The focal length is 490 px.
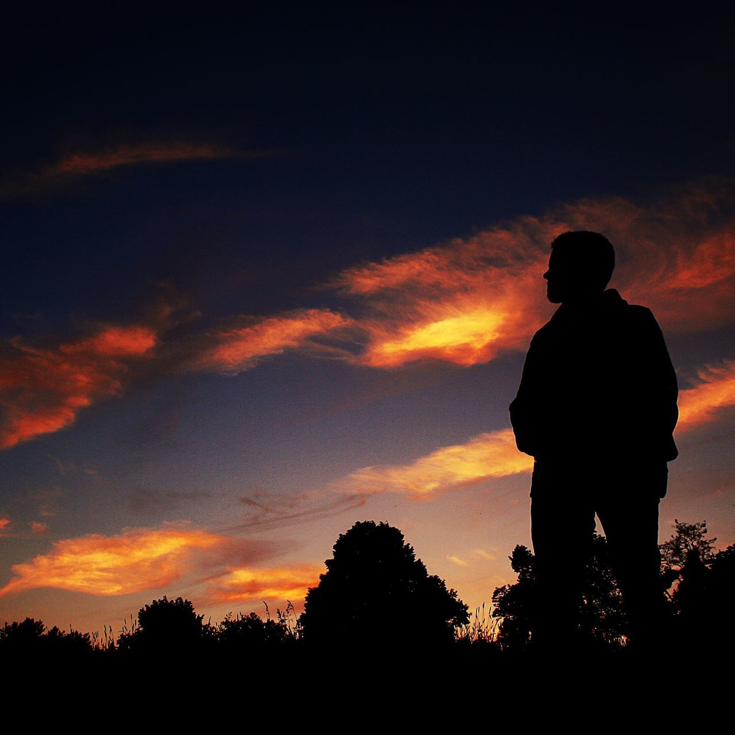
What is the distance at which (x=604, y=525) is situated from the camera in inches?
122

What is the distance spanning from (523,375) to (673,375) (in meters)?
0.96

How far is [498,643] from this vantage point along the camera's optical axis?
586cm

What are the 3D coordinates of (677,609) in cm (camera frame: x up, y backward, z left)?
(-276, -563, -354)

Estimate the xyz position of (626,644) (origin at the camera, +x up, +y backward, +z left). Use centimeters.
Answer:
(-308, -549, -288)

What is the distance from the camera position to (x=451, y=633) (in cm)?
646

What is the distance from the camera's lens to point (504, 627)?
6.35 meters

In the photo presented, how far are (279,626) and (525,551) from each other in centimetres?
3992

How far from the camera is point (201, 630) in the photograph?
20.6 feet

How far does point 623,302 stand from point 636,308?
0.10 meters

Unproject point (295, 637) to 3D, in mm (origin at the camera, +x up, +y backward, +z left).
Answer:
(-3234, -5918, 864)

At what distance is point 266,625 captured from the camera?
5.75m

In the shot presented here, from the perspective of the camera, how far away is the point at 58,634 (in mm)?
6031

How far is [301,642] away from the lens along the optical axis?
5641 millimetres

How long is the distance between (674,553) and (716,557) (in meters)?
6.27

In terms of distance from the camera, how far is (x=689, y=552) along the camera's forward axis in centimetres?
4069

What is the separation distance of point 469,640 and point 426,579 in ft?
101
